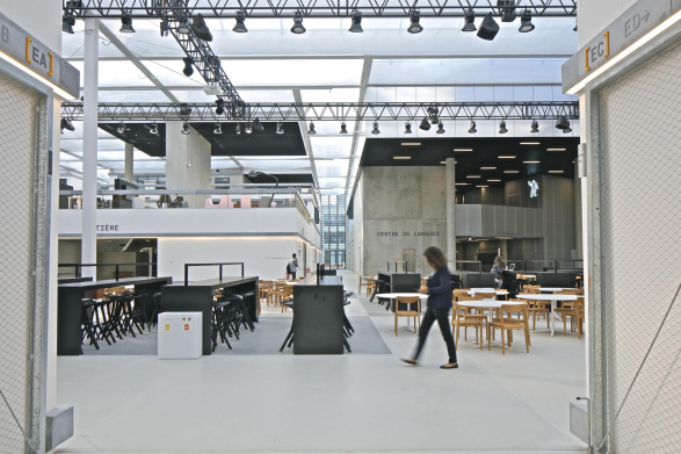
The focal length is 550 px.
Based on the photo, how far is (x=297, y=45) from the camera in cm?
1397

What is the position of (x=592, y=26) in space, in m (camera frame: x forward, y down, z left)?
(3.46, -1.26, -1.59)

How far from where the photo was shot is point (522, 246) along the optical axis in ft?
107

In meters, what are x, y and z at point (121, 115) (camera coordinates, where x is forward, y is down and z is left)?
(19.35, -3.94, 7.76)

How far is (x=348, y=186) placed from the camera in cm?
4269

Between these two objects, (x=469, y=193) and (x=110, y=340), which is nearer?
(x=110, y=340)

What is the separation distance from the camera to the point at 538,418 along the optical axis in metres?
4.30

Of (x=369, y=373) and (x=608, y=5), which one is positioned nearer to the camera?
(x=608, y=5)

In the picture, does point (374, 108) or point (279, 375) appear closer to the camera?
point (279, 375)

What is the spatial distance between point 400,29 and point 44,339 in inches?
473

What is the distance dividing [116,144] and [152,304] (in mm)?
17875

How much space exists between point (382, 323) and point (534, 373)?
16.0 feet

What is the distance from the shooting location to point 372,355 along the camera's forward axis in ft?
23.4

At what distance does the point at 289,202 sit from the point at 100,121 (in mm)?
7648

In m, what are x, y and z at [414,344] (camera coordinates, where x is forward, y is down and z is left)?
(8.13, 1.73, -1.09)

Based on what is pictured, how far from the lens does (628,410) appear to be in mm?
3226

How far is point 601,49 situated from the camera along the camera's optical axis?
3.21m

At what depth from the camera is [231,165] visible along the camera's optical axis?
32596mm

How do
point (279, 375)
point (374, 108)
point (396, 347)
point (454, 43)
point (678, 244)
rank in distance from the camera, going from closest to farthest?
point (678, 244)
point (279, 375)
point (396, 347)
point (454, 43)
point (374, 108)

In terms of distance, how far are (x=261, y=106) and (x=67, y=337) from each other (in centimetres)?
1233

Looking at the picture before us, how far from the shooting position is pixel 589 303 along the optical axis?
3473 millimetres

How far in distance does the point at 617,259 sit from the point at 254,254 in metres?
18.7

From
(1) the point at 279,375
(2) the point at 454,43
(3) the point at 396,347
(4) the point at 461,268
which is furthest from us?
(4) the point at 461,268
